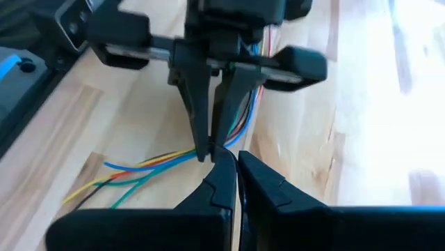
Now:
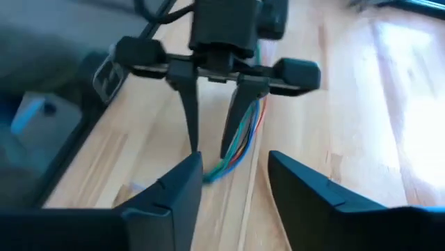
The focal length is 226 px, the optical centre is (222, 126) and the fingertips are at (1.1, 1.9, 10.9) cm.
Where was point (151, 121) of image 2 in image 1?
[132, 78]
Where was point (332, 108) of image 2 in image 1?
[339, 82]
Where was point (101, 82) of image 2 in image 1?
[67, 24]
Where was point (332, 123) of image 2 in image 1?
[337, 98]
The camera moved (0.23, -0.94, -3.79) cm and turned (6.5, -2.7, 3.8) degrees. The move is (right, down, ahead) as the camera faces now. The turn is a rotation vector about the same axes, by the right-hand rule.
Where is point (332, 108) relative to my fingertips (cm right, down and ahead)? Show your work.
Match in image 1: (339, 82)
Lens distortion: small
Corrected for the turn = (339, 82) rotated by (-6.5, 2.7, -3.8) degrees = (348, 99)
Shift in x = 348 − 332 = 16 px
Pixels from centre = 348 − 222 = 126 px
Depth = (focal length × move right − pixels from centre × move ahead) / shift = (226 × 0.23 − 126 × (-3.79)) / 16 = (51.98 − (-477.54)) / 16 = 529.52 / 16 = 33.1 cm
Right of the camera ≈ 16.3 cm
Down from the camera ≈ -2.6 cm
From the fingertips = (right, down, depth) − fingertips = (16.3, -2.6, 33.1) − (1.1, 1.9, 10.9) = (15.2, -4.5, 22.2) cm
Would the fingertips close on that exact spot? no
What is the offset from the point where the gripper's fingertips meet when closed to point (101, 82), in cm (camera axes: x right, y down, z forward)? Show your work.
Match in image 1: (67, 24)
Lens distortion: small
Corrected for the turn = (67, 24) rotated by (-6.5, 2.7, -3.8) degrees = (83, 65)
Shift in x = 83 − 101 = -18 px
Pixels from centre = 83 − 222 = -139 px
Depth = (focal length × move right − pixels from centre × move ahead) / shift = (226 × 0.23 − (-139) × (-3.79)) / (-18) = (51.98 − 526.81) / (-18) = -474.83 / (-18) = 26.4 cm
Right of the camera ≈ -14.3 cm
Down from the camera ≈ -5.1 cm
From the fingertips = (right, down, depth) − fingertips = (-14.3, -5.1, 26.4) − (1.1, 1.9, 10.9) = (-15.4, -7.0, 15.5) cm
Would the fingertips close on that exact spot? no
